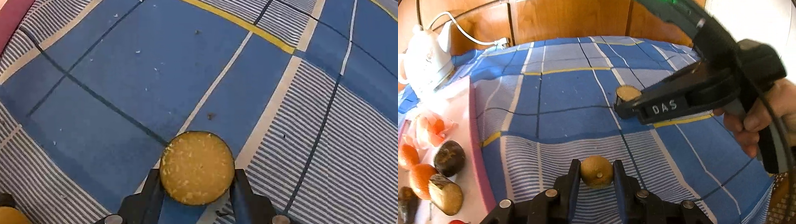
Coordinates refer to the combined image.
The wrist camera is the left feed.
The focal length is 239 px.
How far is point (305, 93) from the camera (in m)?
0.151
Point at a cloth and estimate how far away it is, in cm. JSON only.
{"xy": [240, 73], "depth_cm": 15.7}
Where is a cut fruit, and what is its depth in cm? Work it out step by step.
Position in the image: (197, 167)
Edge pixels: (159, 168), (235, 168)
Size in the image = 235 - 159 = 76 px
True size ~ 3.5 cm
Distance = focal length * true size / size in the image = 239 * 3.5 / 76 = 11.0 cm
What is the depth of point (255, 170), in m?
0.131
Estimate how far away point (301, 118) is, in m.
0.143
